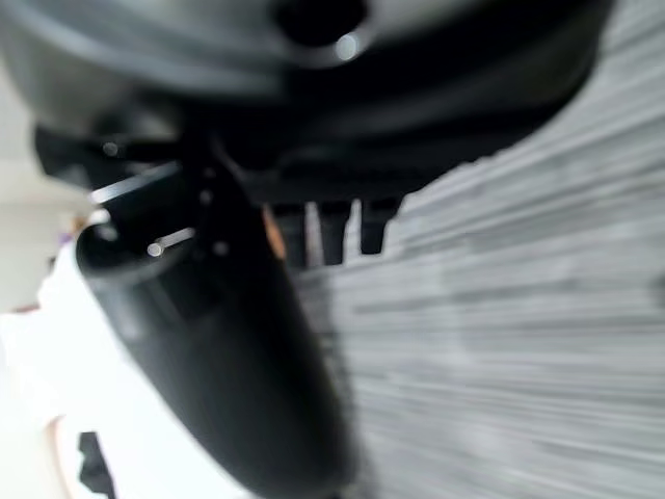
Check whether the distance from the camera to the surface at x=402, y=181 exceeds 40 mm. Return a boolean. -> True
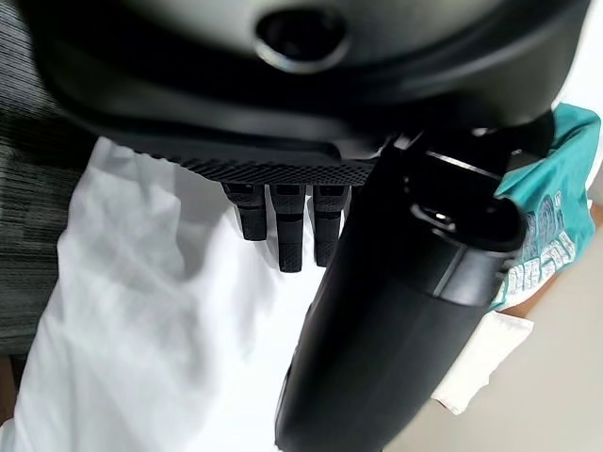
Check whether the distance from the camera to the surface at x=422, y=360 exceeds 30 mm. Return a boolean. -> True
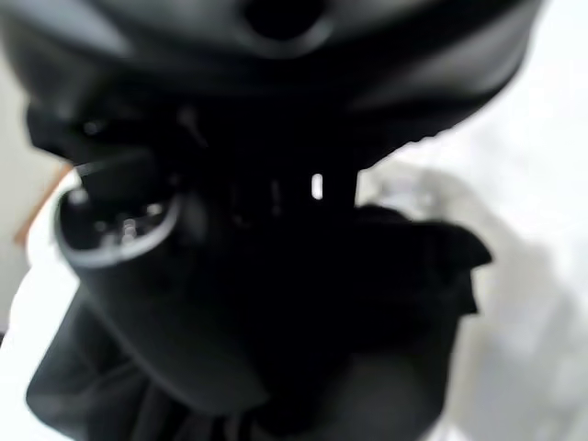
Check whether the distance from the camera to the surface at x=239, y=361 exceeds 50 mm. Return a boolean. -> True
